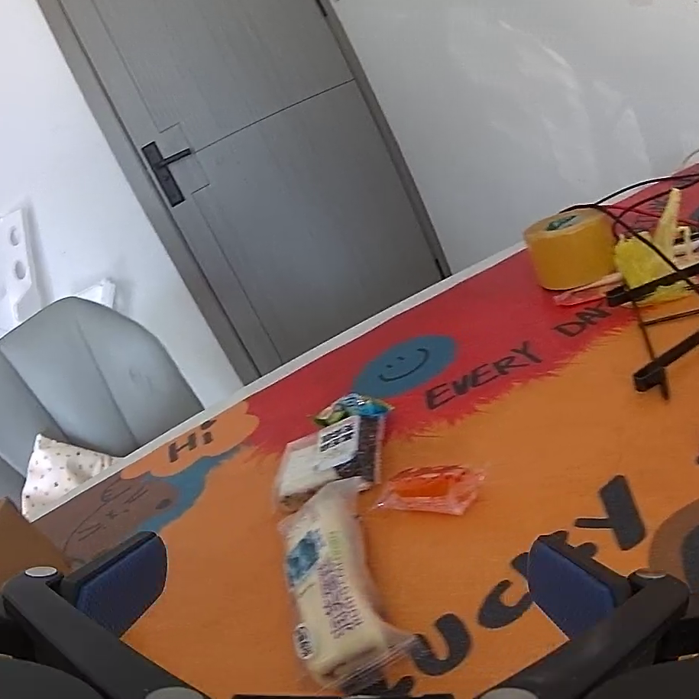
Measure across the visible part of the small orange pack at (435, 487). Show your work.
Physical size ≈ 5.3 cm
Edge pixels: (385, 483), (477, 492)
Apparent size = √((477 - 385)² + (492 - 483)²) = 92 px
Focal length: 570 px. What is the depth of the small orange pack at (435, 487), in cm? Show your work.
Distance = focal length · physical size / apparent size = 570 · 5.3 / 92 = 32.8 cm
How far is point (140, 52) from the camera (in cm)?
153.5
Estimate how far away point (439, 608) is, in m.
0.26
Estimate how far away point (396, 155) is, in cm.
186.4
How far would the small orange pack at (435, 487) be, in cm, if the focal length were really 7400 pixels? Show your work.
Distance = focal length · physical size / apparent size = 7400 · 5.3 / 92 = 426.3 cm
